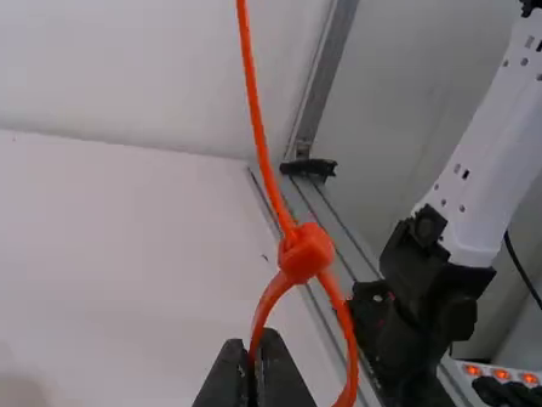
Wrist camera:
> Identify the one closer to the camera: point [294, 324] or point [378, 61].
point [294, 324]
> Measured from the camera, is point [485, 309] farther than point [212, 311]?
yes
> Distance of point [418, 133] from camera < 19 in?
no
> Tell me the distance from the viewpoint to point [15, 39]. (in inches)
29
